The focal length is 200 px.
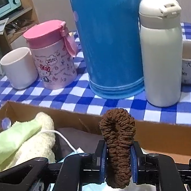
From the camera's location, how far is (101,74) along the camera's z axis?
37.6 cm

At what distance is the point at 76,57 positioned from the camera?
0.557 metres

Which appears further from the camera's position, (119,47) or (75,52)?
(75,52)

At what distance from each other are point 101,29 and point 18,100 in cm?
26.9

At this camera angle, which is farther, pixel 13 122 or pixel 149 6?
pixel 13 122

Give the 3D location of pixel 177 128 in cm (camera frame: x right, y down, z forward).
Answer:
(9.9, 4.0, 22.9)

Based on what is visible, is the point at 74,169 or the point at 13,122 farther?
the point at 13,122

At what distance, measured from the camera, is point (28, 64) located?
471mm

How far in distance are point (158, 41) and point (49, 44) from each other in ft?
0.736

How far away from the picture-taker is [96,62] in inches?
14.37

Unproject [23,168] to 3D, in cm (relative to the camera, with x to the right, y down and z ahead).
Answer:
(-3.4, 3.3, 8.4)

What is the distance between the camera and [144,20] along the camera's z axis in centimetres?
26.8

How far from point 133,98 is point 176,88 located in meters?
0.090

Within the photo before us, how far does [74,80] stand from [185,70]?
250mm

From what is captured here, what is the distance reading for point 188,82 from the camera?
36.4 centimetres

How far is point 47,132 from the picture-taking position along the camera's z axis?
0.248 metres

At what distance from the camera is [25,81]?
19.04 inches

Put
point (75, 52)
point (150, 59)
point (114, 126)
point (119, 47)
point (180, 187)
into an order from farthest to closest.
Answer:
point (75, 52)
point (119, 47)
point (150, 59)
point (114, 126)
point (180, 187)

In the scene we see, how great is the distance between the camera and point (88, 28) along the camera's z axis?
327 millimetres

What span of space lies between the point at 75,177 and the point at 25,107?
0.928ft

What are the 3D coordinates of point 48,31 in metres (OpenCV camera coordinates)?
(-0.097, -0.129, 0.387)

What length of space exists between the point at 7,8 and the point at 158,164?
1290 mm

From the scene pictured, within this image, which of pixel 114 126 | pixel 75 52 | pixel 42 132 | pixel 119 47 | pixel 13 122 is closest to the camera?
pixel 114 126
